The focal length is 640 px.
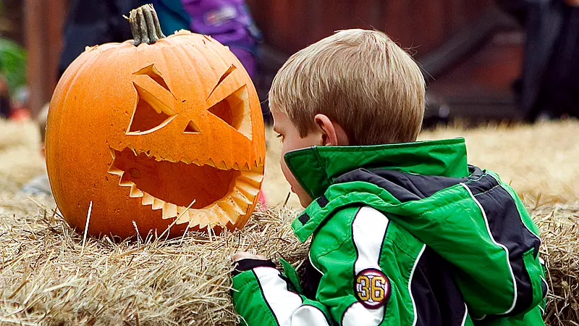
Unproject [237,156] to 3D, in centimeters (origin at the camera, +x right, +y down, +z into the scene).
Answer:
(-17, -2, 213)

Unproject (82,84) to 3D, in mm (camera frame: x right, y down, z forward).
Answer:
(-665, -253, 2061)

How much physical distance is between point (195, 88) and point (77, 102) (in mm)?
375

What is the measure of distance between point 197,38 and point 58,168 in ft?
2.13

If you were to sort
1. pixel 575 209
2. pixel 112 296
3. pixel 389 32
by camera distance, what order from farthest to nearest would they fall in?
pixel 389 32
pixel 575 209
pixel 112 296

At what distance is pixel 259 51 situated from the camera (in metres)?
6.49

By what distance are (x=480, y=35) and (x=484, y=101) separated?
70cm

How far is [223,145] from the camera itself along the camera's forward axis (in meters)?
2.08

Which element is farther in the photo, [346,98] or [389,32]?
[389,32]

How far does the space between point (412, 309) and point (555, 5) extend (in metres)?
5.93

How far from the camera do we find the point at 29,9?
295 inches

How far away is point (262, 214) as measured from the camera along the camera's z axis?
238 centimetres

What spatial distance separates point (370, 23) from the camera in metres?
7.07

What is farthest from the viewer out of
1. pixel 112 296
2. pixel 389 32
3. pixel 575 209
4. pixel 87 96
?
pixel 389 32

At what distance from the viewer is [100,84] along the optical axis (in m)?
2.03

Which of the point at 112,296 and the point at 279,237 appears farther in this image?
the point at 279,237

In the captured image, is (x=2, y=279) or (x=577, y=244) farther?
(x=577, y=244)

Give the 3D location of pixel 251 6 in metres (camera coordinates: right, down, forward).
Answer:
(-0.43, -1.77, 7.28)

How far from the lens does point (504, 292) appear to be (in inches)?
63.0

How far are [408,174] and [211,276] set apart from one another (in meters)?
0.59

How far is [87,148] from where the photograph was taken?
201 centimetres

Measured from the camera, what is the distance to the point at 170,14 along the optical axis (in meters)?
3.70

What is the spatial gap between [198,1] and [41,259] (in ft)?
7.54
